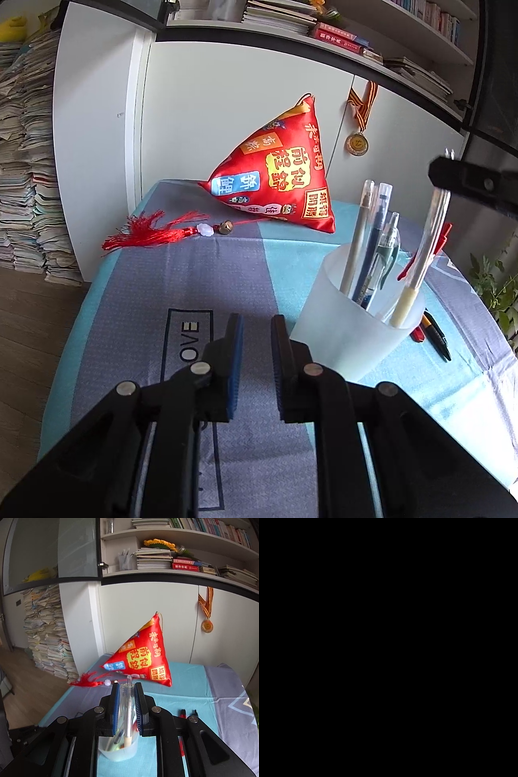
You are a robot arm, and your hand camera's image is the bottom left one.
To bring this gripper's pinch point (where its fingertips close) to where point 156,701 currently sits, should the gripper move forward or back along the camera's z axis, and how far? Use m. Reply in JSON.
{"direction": "forward", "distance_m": 0.163}

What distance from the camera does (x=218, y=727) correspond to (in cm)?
18.6

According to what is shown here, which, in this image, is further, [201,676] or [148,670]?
[201,676]

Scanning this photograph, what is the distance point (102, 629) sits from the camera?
716 millimetres

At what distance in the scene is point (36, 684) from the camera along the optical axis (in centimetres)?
103.7

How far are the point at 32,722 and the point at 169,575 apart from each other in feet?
4.507

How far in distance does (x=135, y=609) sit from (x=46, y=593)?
2.573 ft

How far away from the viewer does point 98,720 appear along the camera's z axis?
6.8 cm

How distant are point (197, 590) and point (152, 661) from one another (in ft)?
1.410

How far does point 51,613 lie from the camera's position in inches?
32.73

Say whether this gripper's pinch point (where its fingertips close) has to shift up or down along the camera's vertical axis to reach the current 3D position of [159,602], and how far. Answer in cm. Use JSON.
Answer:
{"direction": "up", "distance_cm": 26.4}

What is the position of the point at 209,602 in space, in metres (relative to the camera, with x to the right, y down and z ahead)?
(0.378, -0.219, 0.462)

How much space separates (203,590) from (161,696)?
0.506 m

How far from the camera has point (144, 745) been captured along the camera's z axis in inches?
7.35

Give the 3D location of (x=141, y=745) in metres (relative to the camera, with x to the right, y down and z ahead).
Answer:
(0.025, 0.194, 0.187)

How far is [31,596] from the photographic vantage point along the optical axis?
84.5 cm

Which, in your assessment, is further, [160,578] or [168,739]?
[160,578]

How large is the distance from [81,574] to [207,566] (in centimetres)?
72.1

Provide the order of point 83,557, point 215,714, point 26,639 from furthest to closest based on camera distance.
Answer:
1. point 26,639
2. point 83,557
3. point 215,714

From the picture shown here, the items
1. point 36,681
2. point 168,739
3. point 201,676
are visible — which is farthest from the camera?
point 36,681

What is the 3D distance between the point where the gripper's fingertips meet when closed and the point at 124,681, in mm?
245

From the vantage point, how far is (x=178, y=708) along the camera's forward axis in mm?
262

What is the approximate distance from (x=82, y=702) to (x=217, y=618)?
2.198 feet

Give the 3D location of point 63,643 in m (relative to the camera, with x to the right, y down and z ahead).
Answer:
(-0.555, -0.042, 0.936)

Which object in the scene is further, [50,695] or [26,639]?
[26,639]

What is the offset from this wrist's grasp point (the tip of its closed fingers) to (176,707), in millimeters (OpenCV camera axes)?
(122, 106, 139)

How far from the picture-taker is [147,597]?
0.563 meters
